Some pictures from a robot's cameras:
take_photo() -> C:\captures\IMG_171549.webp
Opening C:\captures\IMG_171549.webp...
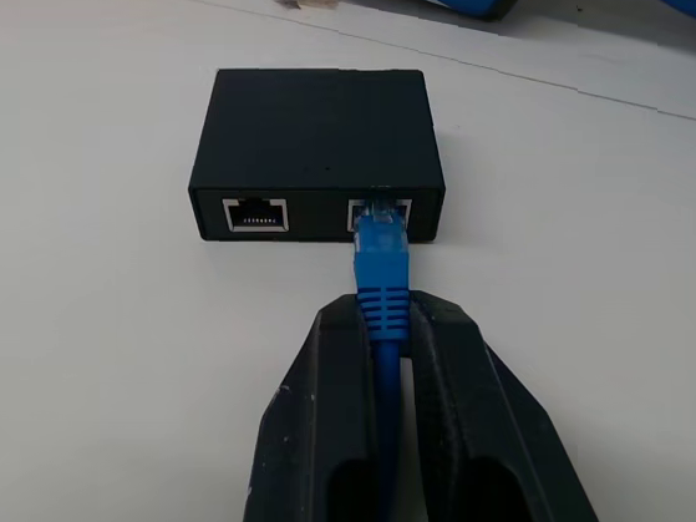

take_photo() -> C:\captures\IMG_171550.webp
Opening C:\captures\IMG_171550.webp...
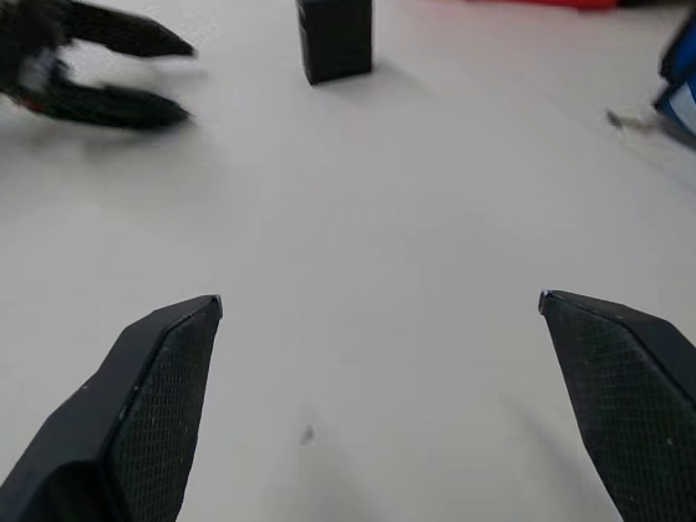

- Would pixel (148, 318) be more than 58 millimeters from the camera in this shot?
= Yes
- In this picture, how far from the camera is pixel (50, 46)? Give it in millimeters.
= 246
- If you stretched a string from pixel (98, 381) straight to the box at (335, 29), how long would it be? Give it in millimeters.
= 272
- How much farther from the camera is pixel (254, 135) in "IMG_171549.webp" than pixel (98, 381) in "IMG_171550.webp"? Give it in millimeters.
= 47
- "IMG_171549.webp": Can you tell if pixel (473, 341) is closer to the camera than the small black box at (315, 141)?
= Yes
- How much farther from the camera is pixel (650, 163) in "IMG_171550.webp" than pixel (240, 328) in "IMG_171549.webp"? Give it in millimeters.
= 155
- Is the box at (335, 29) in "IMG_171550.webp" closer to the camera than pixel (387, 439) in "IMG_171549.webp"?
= No
